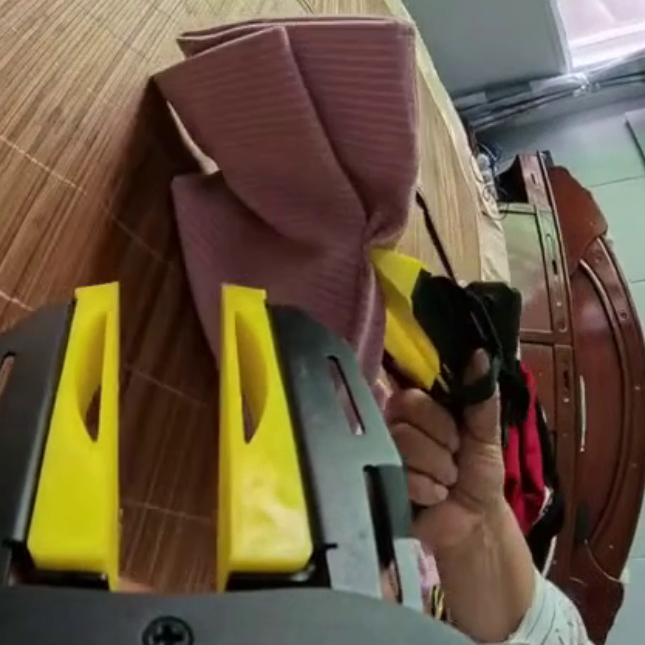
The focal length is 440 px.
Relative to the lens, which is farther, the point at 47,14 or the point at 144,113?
the point at 144,113

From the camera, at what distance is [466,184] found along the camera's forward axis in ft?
6.556

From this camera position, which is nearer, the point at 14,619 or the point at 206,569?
the point at 14,619

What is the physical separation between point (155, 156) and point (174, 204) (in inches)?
1.63

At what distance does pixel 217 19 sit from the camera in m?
0.410

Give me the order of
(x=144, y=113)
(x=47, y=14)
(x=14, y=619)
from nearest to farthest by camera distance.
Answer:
(x=14, y=619), (x=47, y=14), (x=144, y=113)

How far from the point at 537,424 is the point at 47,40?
164.3 cm

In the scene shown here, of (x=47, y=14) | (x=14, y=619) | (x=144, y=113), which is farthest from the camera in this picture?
(x=144, y=113)

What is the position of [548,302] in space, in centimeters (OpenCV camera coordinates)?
(131.7, -9.8, 244.4)

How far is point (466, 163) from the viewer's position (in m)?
2.145

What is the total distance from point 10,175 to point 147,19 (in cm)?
22.3

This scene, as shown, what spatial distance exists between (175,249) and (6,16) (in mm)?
216

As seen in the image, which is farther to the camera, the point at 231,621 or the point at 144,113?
the point at 144,113

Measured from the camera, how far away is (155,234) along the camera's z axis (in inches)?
11.85

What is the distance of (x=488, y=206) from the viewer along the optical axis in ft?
8.253

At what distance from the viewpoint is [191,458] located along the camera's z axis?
312mm

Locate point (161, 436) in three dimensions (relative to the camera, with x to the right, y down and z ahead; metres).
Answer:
(-0.110, 0.083, 0.289)

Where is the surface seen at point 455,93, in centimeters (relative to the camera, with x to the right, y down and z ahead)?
(113.6, -169.9, 314.8)

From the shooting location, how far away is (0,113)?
0.630 feet

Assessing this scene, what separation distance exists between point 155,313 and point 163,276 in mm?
30

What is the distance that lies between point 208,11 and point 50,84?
0.252 m

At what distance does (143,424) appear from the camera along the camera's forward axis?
274mm

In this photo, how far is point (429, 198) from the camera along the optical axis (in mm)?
1177
